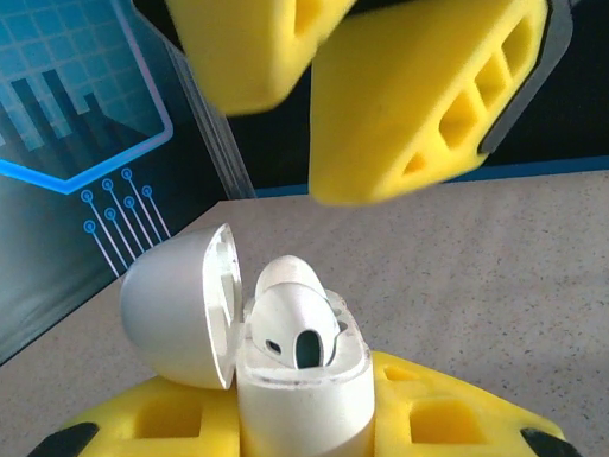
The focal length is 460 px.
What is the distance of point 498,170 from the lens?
0.607m

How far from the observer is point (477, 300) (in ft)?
1.253

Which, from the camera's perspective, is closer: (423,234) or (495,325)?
(495,325)

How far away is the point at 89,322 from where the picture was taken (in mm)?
577

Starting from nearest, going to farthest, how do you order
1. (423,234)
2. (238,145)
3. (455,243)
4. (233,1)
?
1. (233,1)
2. (455,243)
3. (423,234)
4. (238,145)

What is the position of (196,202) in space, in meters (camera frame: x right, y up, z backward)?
(-0.188, 0.046, -0.804)

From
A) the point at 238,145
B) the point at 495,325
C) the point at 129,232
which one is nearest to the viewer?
the point at 495,325

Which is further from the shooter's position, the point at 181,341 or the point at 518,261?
the point at 518,261

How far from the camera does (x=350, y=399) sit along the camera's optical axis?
6.2 centimetres

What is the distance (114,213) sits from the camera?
67.8cm

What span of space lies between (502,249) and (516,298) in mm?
75

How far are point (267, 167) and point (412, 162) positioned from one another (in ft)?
2.450

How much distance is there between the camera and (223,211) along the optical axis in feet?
2.582

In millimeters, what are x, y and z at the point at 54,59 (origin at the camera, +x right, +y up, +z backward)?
(-339, 228, -608)

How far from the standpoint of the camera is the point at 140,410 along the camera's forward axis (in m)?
0.067

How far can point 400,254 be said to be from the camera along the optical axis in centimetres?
48.4

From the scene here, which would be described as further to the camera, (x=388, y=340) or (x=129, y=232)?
(x=129, y=232)

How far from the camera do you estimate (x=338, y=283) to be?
1.553ft

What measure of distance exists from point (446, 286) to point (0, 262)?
513mm

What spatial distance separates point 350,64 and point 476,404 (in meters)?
0.071

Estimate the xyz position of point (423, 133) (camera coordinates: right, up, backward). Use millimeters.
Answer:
(22, 18, -86)

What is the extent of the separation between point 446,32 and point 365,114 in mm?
23

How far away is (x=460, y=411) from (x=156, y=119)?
74.9cm
